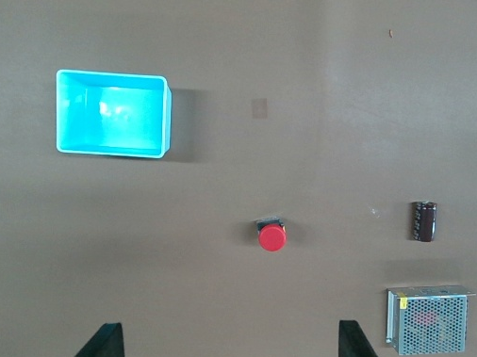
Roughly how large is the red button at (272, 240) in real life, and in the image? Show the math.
Physical size ≈ 3.8 cm
Edges: (272, 223), (272, 251)
Size in the image = 251 - 223 = 28 px
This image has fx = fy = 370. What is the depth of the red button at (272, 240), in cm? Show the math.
Depth = focal length * physical size / size in the image = 370 * 3.8 / 28 = 50.2 cm
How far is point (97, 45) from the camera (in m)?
0.539
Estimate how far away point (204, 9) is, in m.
0.539
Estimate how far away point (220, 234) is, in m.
0.584
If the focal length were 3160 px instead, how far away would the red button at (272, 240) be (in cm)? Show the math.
Depth = focal length * physical size / size in the image = 3160 * 3.8 / 28 = 428.9 cm
